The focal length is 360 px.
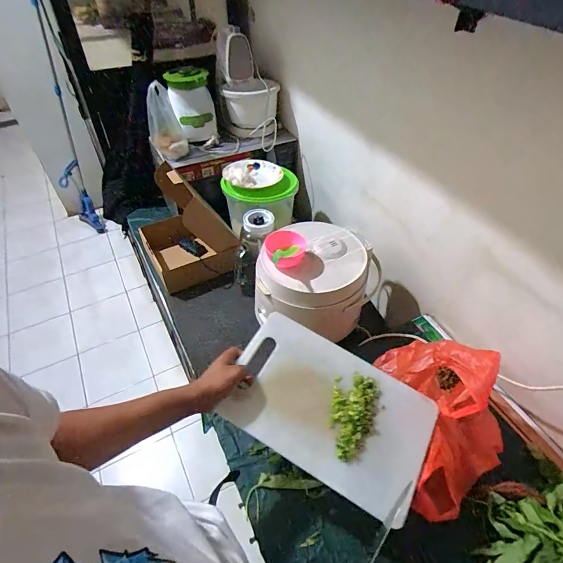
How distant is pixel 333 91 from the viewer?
1.05 metres

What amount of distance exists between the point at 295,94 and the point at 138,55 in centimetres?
59.3

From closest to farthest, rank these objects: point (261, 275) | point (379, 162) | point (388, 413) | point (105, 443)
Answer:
point (105, 443)
point (388, 413)
point (261, 275)
point (379, 162)

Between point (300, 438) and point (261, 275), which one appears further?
point (261, 275)

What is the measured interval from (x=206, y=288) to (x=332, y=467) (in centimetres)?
73.8

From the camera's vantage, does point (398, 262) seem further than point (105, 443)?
Yes

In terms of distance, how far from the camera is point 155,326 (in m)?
1.92

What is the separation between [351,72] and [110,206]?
3.774 feet

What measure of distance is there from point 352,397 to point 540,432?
0.46m

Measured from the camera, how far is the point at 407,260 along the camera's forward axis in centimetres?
108.3

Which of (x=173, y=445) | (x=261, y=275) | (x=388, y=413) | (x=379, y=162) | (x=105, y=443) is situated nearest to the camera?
(x=105, y=443)

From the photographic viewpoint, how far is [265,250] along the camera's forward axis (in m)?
0.89

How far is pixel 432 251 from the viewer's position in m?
1.01

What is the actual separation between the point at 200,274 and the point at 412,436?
78.5cm

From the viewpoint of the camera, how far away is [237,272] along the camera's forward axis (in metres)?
1.15

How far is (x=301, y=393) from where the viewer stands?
66.5 centimetres

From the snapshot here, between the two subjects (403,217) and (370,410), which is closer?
(370,410)

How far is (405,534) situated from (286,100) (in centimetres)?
137.1

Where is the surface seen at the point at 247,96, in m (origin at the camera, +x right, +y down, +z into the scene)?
(-0.117, -0.640, 1.241)

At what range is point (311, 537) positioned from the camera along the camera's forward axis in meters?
0.66

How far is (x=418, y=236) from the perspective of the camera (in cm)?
104.2

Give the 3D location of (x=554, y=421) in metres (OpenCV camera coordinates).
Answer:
(0.568, 0.292, 0.748)

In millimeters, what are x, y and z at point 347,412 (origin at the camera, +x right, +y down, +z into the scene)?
(119, 234, 643)
